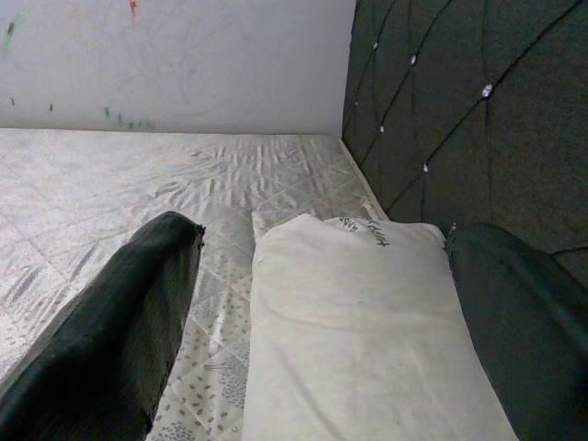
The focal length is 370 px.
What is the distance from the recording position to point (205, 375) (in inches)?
20.81

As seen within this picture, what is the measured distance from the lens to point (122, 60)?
1.24 m

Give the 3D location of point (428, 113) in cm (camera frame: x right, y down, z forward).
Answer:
(25.0, -19.1, 69.2)

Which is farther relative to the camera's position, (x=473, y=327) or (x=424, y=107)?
(x=424, y=107)

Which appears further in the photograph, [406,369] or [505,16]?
[505,16]

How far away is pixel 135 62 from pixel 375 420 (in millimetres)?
1295

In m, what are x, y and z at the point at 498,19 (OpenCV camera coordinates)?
(0.274, -0.263, 0.500)

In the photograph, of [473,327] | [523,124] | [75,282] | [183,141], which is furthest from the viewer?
[183,141]

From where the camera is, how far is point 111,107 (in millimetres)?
1308

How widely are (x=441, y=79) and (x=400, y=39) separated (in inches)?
9.12

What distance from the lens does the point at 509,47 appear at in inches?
18.76

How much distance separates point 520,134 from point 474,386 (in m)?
0.30

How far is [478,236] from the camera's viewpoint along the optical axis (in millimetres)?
90

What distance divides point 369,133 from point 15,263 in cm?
86.6

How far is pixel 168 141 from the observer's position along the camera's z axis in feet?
4.13

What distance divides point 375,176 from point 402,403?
72.4 centimetres

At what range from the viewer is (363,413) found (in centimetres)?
32.3

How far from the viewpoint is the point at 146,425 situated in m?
0.07

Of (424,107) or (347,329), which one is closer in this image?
(347,329)

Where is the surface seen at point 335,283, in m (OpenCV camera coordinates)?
(0.053, 0.084, 0.470)

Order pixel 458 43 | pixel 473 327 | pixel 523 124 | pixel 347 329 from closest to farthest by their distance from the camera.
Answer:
pixel 473 327 < pixel 347 329 < pixel 523 124 < pixel 458 43

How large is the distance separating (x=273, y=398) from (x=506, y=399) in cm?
33.3

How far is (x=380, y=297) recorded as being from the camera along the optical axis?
0.44 metres
